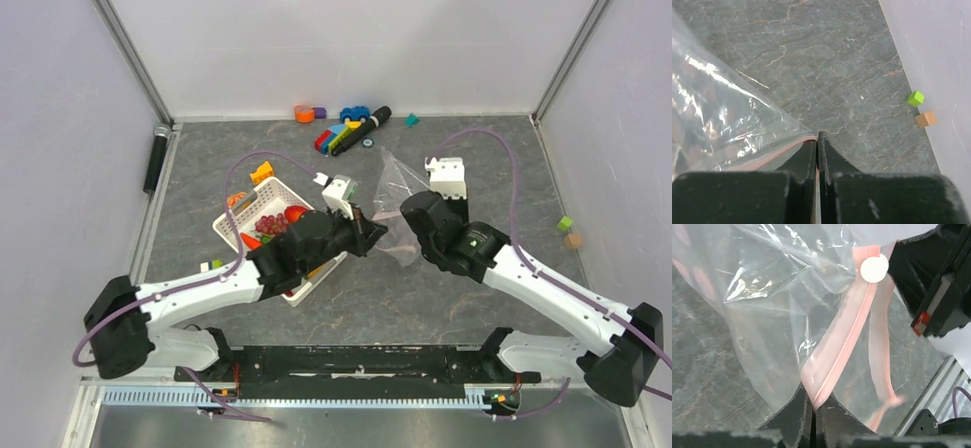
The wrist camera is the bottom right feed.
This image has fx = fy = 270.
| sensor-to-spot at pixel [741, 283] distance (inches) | 15.6 |
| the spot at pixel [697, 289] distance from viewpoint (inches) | 14.9 |
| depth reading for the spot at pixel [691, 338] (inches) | 13.7 |
